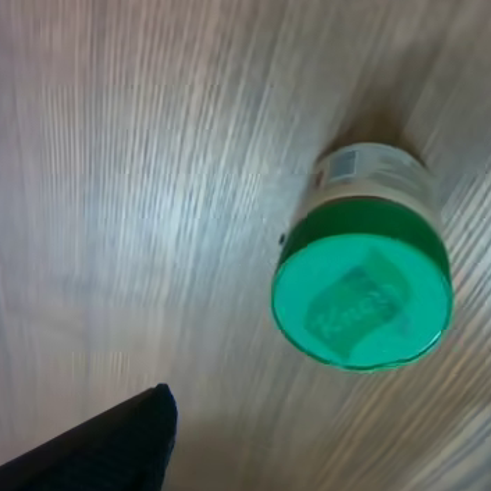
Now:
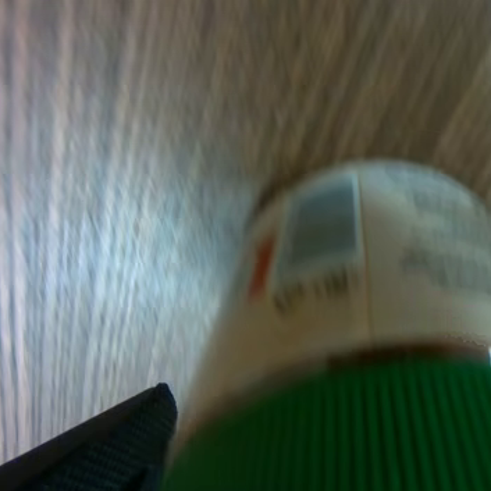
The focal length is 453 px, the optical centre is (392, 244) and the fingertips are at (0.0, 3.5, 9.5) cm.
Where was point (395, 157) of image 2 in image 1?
[381, 142]
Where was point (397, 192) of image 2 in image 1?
[377, 157]
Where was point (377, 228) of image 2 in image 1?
[362, 167]
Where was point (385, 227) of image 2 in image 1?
[365, 167]
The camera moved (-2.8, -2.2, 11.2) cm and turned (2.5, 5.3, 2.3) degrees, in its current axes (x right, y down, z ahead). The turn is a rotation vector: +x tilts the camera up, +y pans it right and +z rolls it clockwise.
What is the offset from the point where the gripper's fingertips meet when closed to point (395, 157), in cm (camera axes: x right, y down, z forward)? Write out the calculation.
In image 1: (381, 142)
Lens distortion: small
Without the rotation = (381, 142) rotated by (-2.5, -5.3, -2.3) degrees = (335, 163)
Shift in x = 335 - 395 = -60 px
Pixels from centre = 335 - 392 = -57 px
Depth = (focal length · move right - pixels from centre · move ahead) / shift = (453 · (-2.8) - (-57) · 11.2) / (-60) = (-1268.4 - (-638.4)) / (-60) = -630 / (-60) = 10.5 cm
Right of the camera = (x - centre x) · depth / focal length = (395 - 392) · 10.5 / 453 = 0.1 cm
Down from the camera = (y - centre y) · depth / focal length = (157 - 244) · 10.5 / 453 = -2.0 cm
From the fingertips = (right, down, depth) - fingertips = (0.1, -2.0, 10.5) - (0.0, 3.5, 9.5) = (0.1, -5.5, 1.0) cm
Between the fingers? no
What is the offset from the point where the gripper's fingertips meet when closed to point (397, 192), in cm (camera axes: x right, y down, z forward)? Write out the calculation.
In image 1: (377, 157)
Lens distortion: small
Without the rotation = (377, 157) rotated by (-2.5, -5.3, -2.3) degrees = (332, 178)
Shift in x = 332 - 397 = -65 px
Pixels from centre = 332 - 392 = -60 px
Depth = (focal length · move right - pixels from centre · move ahead) / shift = (453 · (-2.8) - (-60) · 11.2) / (-65) = (-1268.4 - (-672)) / (-65) = -596.4 / (-65) = 9.2 cm
Right of the camera = (x - centre x) · depth / focal length = (397 - 392) · 9.2 / 453 = 0.1 cm
Down from the camera = (y - centre y) · depth / focal length = (192 - 244) · 9.2 / 453 = -1.1 cm
From the fingertips = (right, down, depth) - fingertips = (0.1, -1.1, 9.2) - (0.0, 3.5, 9.5) = (0.1, -4.6, -0.3) cm
Between the fingers? no
